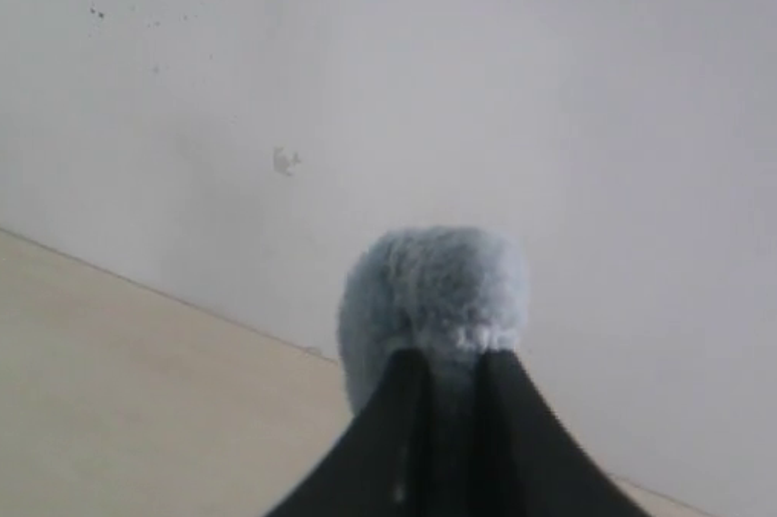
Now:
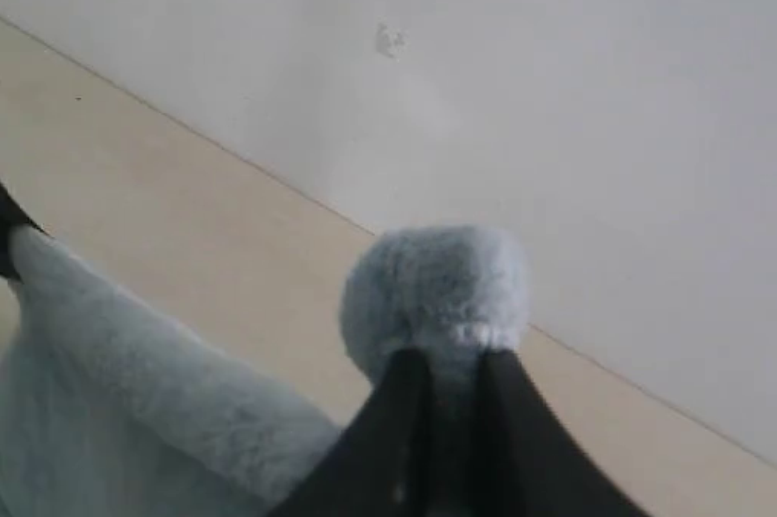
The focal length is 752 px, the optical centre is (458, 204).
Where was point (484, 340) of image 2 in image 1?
moved
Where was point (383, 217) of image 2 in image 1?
[300, 329]
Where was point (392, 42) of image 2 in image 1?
[289, 161]
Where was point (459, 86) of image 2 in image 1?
[357, 194]
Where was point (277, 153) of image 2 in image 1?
[190, 281]
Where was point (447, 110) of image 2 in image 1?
[349, 217]
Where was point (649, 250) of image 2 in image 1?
[549, 319]
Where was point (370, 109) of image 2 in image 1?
[277, 226]
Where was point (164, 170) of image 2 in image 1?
[77, 313]
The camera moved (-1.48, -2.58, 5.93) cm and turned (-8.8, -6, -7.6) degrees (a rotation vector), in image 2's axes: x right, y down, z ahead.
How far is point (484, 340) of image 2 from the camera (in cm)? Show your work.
Match in image 1: it moved, so can't triangulate
Estimated depth ≈ 11.3 cm
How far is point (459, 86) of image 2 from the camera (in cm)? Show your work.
Match in image 1: (357, 194)
Lens distortion: small
With the camera's turn undone = (357, 194) rotated by (8.8, 6, 7.6) degrees = (445, 70)
Disparity in y = 70 - 86 = -16 px
Pixels from centre = 70 - 204 = -134 px
Depth = (focal length · move down - pixels from centre · move ahead) / disparity = (752 · (-2.58) - (-134) · 5.93) / (-16) = (-1940.16 - (-794.62)) / (-16) = -1145.54 / (-16) = 71.6 cm
